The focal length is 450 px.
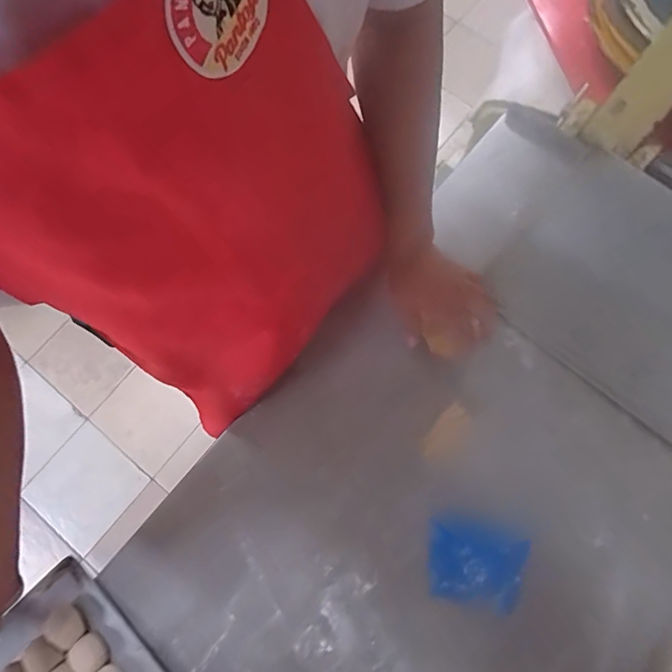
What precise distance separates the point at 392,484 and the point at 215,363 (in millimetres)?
300

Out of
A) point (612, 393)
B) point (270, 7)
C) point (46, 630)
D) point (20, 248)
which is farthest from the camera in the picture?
point (612, 393)

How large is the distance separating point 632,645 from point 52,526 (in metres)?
1.474

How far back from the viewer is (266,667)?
1.859 feet

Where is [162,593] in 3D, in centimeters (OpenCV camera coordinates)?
(-22.9, 34.0, 59.0)

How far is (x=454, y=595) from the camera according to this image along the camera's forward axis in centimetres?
58.2

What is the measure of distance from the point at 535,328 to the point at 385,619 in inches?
18.33

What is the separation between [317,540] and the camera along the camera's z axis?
0.590m

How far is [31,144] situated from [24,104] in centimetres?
1.9

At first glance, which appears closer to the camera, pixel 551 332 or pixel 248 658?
pixel 248 658

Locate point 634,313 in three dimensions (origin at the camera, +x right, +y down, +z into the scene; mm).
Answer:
(449, -33, 670)

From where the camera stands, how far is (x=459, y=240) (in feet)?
2.428

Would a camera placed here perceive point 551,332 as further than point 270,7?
Yes

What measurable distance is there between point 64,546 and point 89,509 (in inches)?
4.99

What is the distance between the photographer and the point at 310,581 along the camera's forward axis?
0.583m

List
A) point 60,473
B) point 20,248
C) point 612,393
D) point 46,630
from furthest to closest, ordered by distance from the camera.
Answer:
point 60,473 → point 612,393 → point 46,630 → point 20,248

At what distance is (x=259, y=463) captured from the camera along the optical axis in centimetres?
60.8

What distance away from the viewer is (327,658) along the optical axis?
1.852 ft

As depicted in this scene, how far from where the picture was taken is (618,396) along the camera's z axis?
64.8 centimetres

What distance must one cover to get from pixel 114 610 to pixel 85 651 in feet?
0.172

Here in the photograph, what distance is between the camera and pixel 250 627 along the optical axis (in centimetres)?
57.8

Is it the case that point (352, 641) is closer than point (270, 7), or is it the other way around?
point (270, 7)

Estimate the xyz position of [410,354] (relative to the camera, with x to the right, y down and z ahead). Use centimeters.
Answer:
(10.6, 2.6, 63.6)
